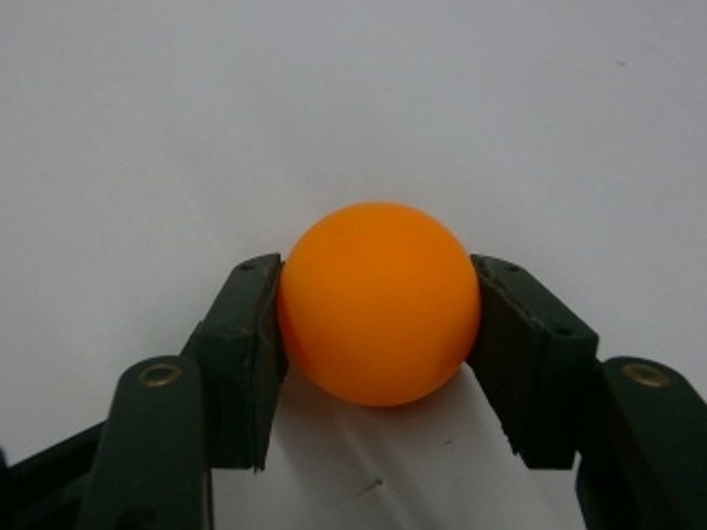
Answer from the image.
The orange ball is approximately 3.3cm in width.
